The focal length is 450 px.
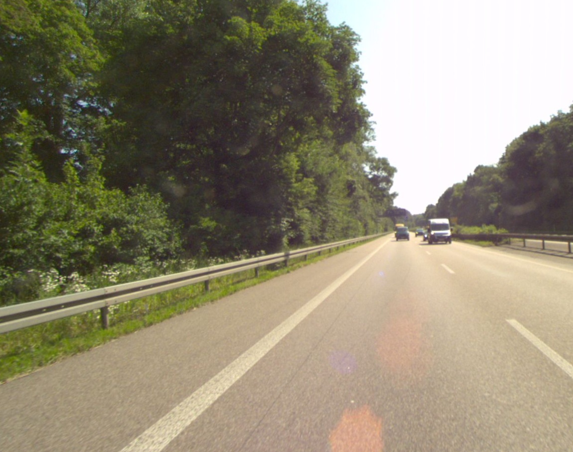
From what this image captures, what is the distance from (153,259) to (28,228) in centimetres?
430

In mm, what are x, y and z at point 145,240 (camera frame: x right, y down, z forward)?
(-3206, 369, 12323)

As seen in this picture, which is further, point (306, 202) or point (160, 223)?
point (306, 202)

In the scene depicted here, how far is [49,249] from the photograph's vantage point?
32.4 ft

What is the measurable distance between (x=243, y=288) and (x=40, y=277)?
539 cm

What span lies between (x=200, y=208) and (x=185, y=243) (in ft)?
7.22

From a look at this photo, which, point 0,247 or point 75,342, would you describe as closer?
point 75,342

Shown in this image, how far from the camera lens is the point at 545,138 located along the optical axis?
61416mm

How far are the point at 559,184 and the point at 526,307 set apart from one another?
2493 inches

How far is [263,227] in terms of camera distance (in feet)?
71.9

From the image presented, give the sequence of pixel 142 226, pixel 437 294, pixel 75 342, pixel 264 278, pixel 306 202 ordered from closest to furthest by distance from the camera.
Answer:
pixel 75 342 → pixel 437 294 → pixel 142 226 → pixel 264 278 → pixel 306 202

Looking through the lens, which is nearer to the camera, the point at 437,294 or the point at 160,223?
the point at 437,294

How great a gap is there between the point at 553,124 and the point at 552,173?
30.7 ft

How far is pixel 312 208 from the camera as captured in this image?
109 feet

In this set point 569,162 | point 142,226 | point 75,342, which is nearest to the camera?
point 75,342

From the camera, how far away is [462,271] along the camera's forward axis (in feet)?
50.9

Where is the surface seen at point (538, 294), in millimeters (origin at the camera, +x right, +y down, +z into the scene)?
(5841, 1608, 9408)

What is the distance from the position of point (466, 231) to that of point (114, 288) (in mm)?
43243

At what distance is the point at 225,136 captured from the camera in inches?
846

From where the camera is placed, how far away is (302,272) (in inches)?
747

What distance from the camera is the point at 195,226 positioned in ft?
50.8

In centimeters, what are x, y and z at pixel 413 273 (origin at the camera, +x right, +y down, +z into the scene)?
(470, 173, 1599)

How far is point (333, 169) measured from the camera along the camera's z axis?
3505 centimetres
